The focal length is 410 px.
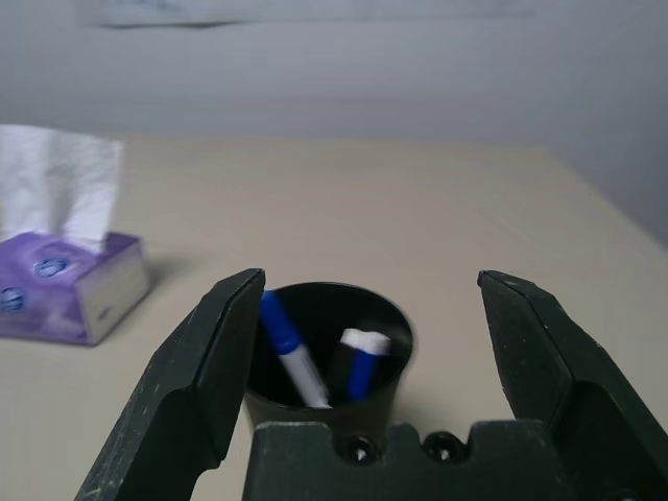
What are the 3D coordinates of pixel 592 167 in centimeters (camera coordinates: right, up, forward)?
(86.5, 26.5, 135.9)

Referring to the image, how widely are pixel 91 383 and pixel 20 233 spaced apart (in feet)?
0.503

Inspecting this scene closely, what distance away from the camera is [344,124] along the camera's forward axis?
137.6cm

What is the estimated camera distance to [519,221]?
592mm

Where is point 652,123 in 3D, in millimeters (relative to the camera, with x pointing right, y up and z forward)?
(1004, 386, 1283)

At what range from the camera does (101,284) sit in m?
0.355

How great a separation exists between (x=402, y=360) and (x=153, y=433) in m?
0.120

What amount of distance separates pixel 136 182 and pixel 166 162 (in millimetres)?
139

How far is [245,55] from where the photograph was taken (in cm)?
132.6

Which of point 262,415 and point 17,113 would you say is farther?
point 17,113

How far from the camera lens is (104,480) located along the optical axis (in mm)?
63

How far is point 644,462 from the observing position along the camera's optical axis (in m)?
0.065

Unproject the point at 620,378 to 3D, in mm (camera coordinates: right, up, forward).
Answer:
(54, -24, 77)

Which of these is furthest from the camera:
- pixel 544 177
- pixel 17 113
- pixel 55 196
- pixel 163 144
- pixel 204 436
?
pixel 17 113

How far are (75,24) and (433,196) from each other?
1392 mm

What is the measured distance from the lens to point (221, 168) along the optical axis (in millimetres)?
834

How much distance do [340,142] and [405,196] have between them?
1.376ft

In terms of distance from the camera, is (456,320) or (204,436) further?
(456,320)

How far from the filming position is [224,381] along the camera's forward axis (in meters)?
0.092

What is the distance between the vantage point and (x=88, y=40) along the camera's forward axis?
1384mm

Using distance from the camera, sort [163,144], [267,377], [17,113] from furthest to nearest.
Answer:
[17,113], [163,144], [267,377]

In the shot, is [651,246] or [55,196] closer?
[55,196]

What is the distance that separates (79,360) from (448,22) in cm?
127.0
